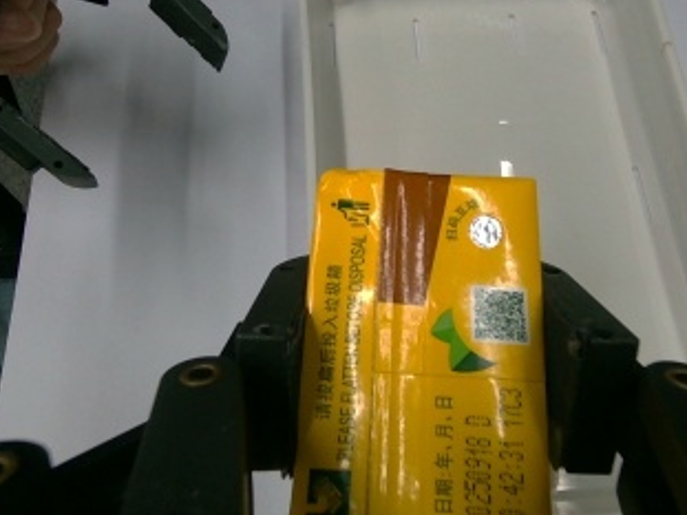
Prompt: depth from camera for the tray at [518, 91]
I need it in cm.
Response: ~29.1 cm

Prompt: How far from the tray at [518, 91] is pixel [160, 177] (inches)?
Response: ~8.8 in

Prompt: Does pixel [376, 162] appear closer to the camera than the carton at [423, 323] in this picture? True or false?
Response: False

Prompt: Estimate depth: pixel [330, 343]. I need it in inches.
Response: ~3.2 in

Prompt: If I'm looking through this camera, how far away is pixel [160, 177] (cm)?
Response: ~28.6 cm

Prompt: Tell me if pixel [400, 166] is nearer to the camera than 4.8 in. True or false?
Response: False

